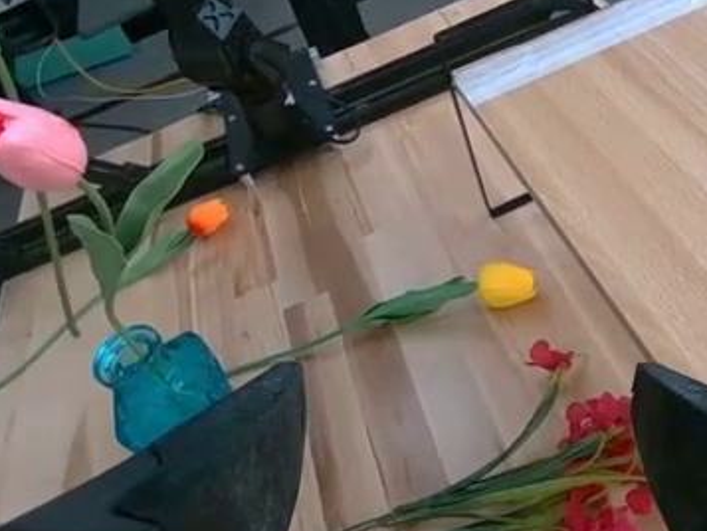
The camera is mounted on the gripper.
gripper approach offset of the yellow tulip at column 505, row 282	36.2 cm.
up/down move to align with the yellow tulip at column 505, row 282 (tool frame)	Down 12.1 cm.
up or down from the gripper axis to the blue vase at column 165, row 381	Down.
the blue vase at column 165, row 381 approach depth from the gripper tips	27.4 cm.
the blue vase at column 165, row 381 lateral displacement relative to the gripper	Left 17.8 cm.
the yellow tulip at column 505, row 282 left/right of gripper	Right.
